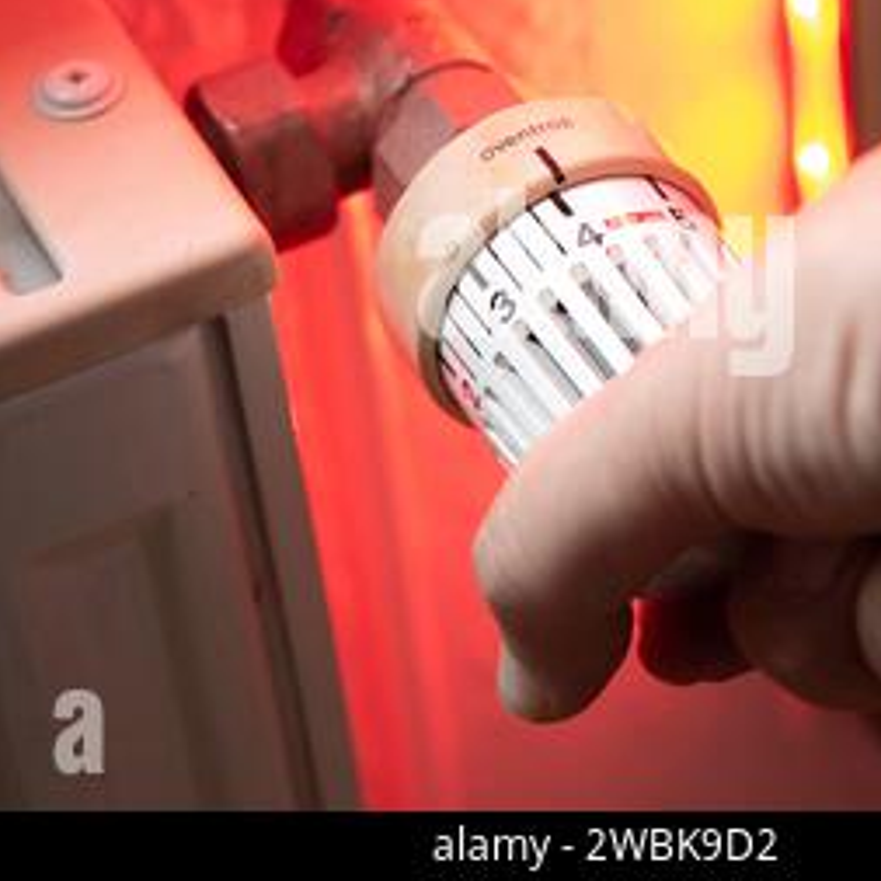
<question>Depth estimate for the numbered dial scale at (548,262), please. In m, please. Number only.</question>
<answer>0.521</answer>
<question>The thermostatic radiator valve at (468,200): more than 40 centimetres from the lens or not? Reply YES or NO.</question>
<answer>YES</answer>
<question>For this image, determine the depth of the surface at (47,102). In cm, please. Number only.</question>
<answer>56.6</answer>
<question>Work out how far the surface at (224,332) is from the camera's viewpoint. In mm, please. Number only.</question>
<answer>556</answer>
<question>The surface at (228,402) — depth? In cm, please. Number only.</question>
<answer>56.9</answer>
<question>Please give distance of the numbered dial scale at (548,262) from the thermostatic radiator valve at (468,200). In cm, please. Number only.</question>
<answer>1.8</answer>
